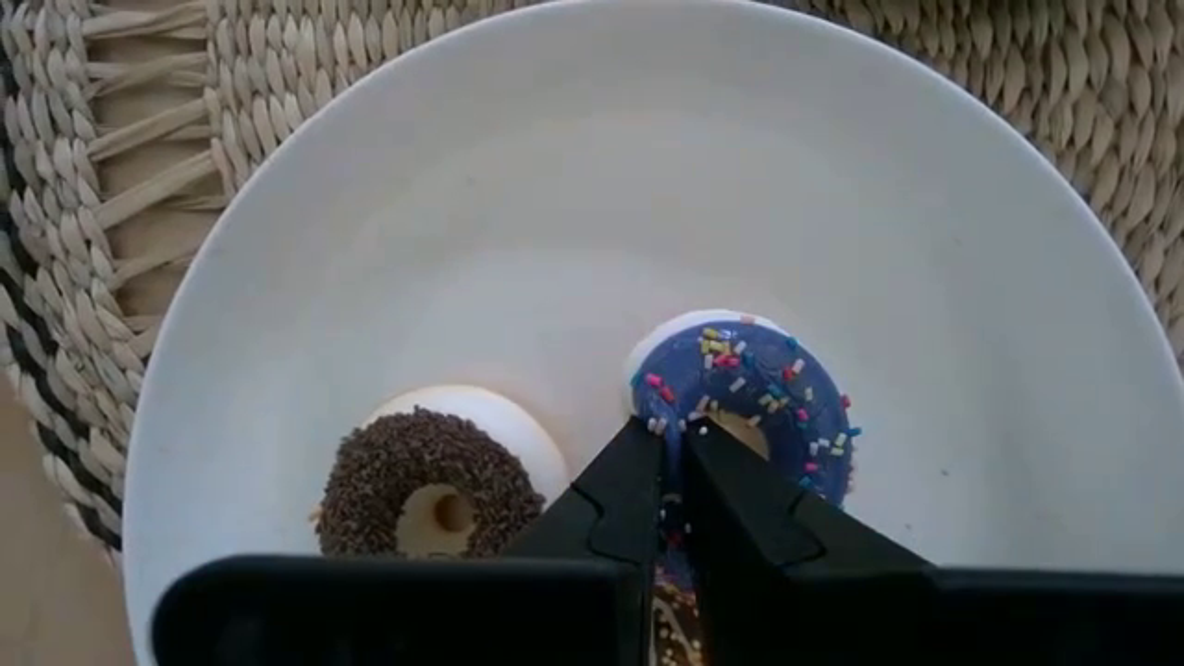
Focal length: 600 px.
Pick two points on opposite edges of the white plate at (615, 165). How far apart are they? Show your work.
True span ~ 18.0 cm
Edges: (157, 350), (1123, 263)
Span in pixels = sqrt((1123 - 157)**2 + (350 - 263)**2) = 970 px
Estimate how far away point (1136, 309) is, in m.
0.104
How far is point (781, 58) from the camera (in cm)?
11.8
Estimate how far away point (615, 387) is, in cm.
13.2
